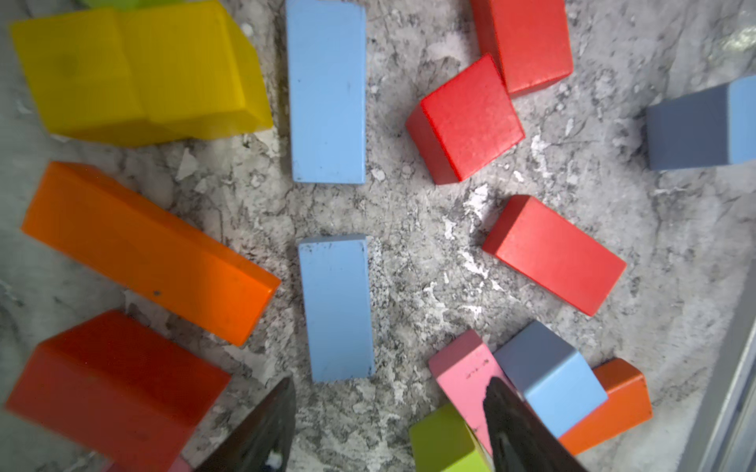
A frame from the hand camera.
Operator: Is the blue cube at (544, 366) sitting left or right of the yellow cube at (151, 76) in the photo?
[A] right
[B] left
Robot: [A]
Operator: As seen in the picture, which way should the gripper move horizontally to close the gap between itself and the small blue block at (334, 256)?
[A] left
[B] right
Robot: [A]
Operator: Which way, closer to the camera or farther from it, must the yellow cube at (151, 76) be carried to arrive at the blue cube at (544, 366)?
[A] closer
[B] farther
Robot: [B]
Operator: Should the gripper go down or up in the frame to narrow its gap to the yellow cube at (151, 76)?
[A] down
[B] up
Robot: [B]
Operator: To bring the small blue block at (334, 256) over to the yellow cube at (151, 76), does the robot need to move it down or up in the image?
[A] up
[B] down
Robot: [A]
